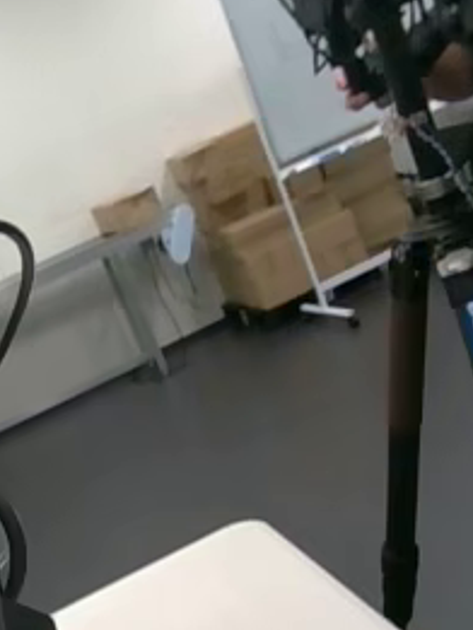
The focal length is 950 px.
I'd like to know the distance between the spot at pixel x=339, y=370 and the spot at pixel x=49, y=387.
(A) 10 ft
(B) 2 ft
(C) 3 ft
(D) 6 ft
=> D
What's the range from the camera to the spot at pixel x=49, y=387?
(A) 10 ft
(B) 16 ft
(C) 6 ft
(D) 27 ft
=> B
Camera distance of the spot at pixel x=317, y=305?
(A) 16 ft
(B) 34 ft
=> A
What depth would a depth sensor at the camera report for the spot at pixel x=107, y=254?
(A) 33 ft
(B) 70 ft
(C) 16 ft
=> C
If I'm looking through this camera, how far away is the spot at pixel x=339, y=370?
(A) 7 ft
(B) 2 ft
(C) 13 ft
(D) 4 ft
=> C
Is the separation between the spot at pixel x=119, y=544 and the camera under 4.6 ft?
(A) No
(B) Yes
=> A
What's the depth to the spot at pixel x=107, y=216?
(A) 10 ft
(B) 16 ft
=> B
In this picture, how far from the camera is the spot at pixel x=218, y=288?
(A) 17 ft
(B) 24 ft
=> A
